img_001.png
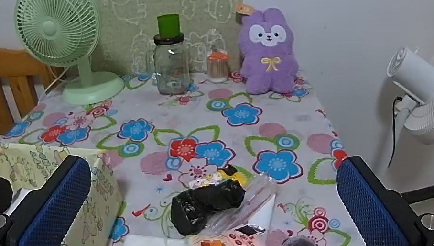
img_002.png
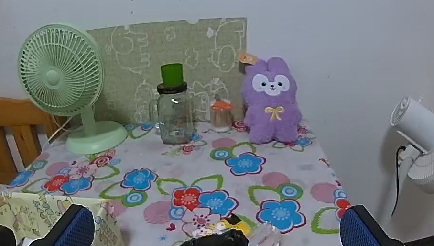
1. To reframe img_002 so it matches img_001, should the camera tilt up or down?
down
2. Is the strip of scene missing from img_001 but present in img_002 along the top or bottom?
top
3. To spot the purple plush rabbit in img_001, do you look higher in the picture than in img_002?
yes
